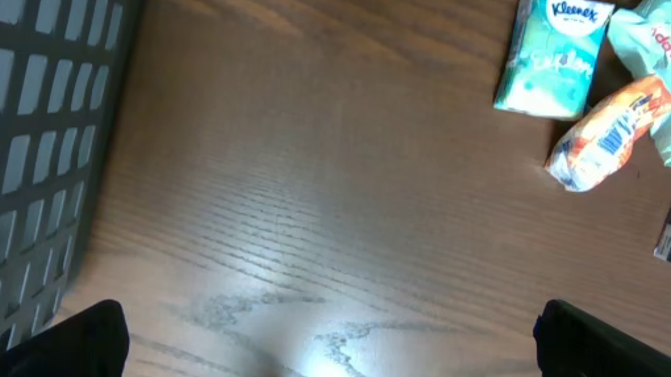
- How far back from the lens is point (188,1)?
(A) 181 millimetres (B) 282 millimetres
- B
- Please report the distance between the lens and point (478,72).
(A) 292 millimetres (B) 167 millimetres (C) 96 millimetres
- A
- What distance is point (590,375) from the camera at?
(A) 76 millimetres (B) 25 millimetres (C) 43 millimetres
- A
